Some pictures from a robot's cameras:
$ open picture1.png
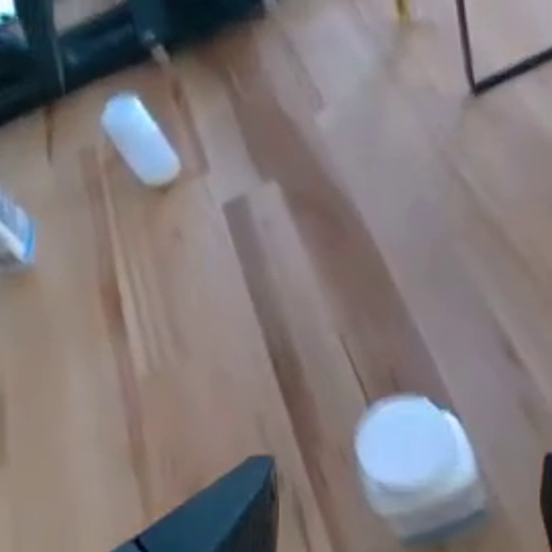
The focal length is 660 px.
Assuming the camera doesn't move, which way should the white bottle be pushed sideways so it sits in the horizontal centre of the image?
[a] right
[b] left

b

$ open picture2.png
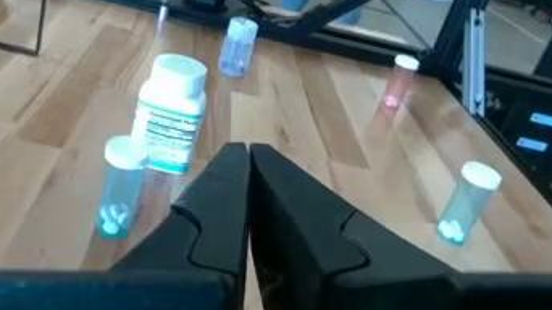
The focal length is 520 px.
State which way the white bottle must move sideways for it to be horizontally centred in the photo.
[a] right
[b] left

a

